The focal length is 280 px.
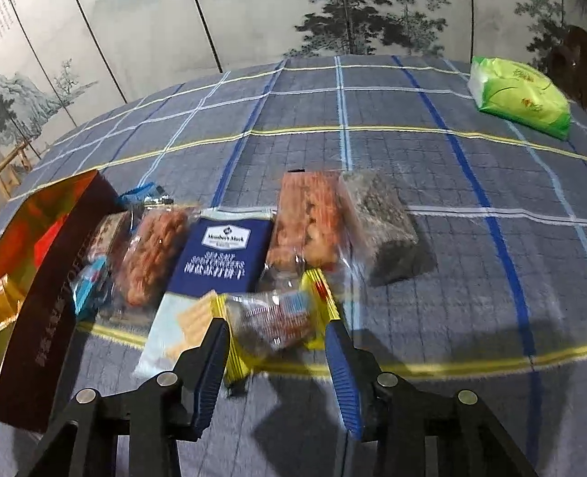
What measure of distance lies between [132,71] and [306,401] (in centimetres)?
133.4

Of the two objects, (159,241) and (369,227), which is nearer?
(369,227)

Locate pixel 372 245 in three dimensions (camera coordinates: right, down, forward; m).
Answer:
(0.037, 0.003, 0.128)

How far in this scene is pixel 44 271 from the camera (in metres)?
0.144

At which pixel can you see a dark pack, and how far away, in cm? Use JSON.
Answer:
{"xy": [384, 223], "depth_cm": 13.3}

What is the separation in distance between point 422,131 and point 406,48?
84.8 cm

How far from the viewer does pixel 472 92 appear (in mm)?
286

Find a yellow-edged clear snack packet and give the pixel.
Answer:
(275,323)

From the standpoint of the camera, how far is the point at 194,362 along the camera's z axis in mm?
83

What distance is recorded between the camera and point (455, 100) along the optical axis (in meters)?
0.282

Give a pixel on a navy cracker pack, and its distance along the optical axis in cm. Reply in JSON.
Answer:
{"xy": [222, 250], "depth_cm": 16.5}

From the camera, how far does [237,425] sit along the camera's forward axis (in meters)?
0.114

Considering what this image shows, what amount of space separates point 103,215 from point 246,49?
3.104 feet

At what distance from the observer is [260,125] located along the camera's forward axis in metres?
0.292

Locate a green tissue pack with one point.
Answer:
(520,98)

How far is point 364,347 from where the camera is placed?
13.1 cm

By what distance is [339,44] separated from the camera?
811 mm

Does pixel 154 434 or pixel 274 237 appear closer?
pixel 154 434

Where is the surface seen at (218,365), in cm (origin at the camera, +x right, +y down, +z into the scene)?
(-2.7, 4.6, 9.2)

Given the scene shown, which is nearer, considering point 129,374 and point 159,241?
point 129,374
